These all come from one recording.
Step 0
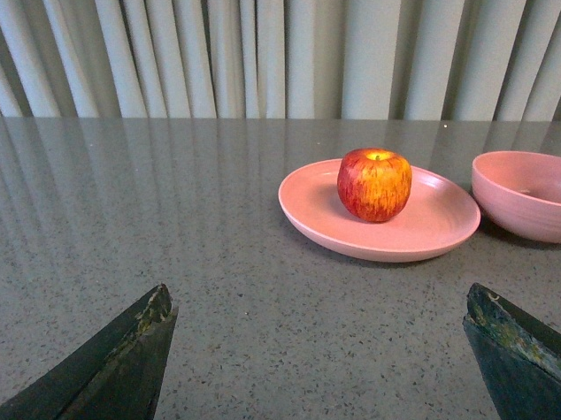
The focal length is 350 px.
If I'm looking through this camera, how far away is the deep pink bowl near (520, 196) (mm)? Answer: Approximately 293 mm.
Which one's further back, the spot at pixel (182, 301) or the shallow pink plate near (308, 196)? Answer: It's the shallow pink plate near (308, 196).
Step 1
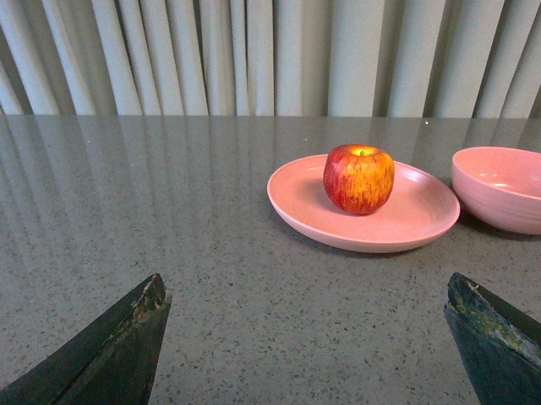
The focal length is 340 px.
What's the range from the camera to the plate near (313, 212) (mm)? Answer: That's 358 mm.
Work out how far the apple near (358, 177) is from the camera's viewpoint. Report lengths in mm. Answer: Roughly 318 mm.
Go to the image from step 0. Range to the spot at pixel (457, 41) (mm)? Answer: Somewhere near 654 mm.
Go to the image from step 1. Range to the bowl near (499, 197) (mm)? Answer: About 297 mm from the camera.
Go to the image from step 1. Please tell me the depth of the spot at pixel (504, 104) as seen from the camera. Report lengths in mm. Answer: 708 mm, roughly.
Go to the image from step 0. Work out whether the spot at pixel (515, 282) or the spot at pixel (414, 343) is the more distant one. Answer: That would be the spot at pixel (515, 282).
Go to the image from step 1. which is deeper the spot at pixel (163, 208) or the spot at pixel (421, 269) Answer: I think the spot at pixel (163, 208).
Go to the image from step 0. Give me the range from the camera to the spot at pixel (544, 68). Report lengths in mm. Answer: Roughly 664 mm.
